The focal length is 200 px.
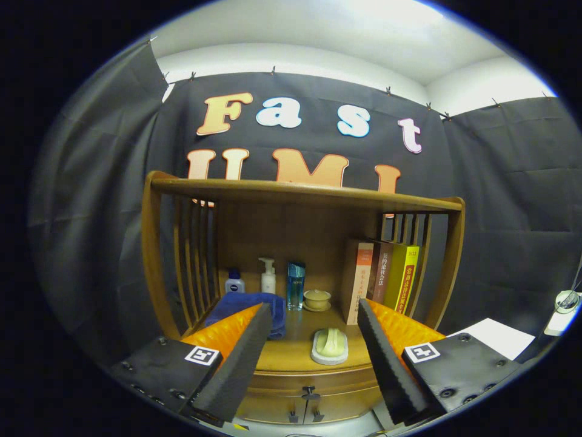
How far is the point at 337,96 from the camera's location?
3.168 feet

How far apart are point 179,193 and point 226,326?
30.9 centimetres

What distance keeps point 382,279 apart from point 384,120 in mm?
1063

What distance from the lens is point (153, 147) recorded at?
82.9 cm

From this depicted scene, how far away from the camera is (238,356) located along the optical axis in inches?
2.76

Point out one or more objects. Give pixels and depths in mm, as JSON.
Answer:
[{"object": "blue bottle", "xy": [296, 285], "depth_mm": 565}, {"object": "lidded bowl", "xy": [317, 299], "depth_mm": 542}, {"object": "scrub brush", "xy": [330, 346], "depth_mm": 311}, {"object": "small white-capped bottle", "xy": [234, 282], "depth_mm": 568}, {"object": "pump bottle", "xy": [268, 276], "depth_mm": 581}, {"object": "countertop", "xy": [296, 352], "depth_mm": 346}]

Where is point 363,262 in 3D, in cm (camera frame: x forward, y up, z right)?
(46.0, -12.6, 17.9)

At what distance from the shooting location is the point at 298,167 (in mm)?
882

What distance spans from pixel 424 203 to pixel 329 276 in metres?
0.443

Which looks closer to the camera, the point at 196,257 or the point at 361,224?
the point at 196,257

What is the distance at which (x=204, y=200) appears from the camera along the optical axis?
49.2cm

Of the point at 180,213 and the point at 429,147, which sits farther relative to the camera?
the point at 429,147

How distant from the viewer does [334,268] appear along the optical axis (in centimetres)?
62.8

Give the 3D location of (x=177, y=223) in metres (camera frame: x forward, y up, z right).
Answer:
(0.364, -0.008, -0.235)

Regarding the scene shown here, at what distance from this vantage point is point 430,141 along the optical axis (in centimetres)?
100.2

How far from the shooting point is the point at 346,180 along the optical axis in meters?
0.905

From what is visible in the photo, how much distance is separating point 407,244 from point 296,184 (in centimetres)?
35.4

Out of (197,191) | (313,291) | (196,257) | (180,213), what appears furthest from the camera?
(313,291)
